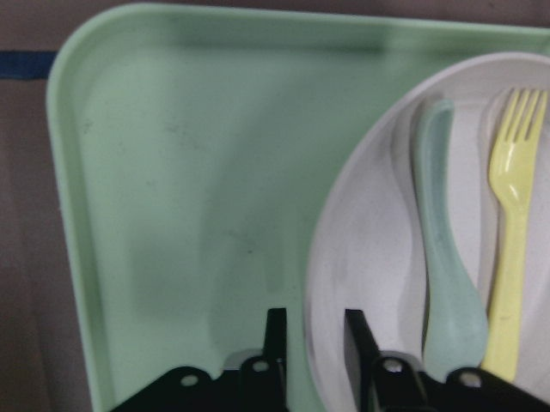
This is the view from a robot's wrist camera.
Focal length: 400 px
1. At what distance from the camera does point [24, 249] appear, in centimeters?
15.0
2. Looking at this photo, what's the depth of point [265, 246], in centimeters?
18.0
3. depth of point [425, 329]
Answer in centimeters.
20.9
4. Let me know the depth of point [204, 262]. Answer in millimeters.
172
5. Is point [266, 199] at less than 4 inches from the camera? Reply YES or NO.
NO
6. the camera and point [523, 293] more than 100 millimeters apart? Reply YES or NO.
YES
